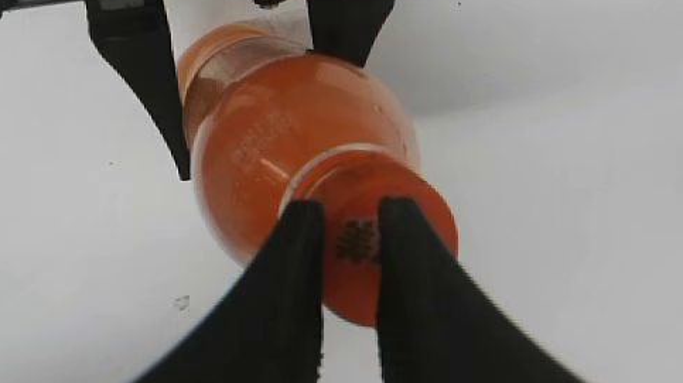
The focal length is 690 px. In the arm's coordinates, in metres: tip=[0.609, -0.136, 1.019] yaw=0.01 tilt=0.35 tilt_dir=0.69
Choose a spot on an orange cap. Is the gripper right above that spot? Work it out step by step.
Orange cap: pixel (354, 183)
Going straight down, the gripper lands at: (355, 256)
Gap right in the picture ~ 0.001 m
Gap up in the picture ~ 0.011 m
Picture right, in the arm's axes = (cos(yaw), sin(yaw)) = (cos(0.01), sin(0.01)) = (1.000, 0.010)
Picture up, in the arm's axes = (-sin(yaw), cos(yaw)) = (-0.010, 1.000)
Move = gap right * picture right + gap up * picture up = 0.001 * (1.000, 0.010) + 0.011 * (-0.010, 1.000) = (0.001, 0.011) m
Target = tip + move = (0.609, -0.136) + (0.001, 0.011) = (0.610, -0.125) m
Distance to move = sqrt(0.001**2 + 0.011**2) = 0.011 m
Lined up (within 0.02 m)? 0.011 < 0.02, so yes
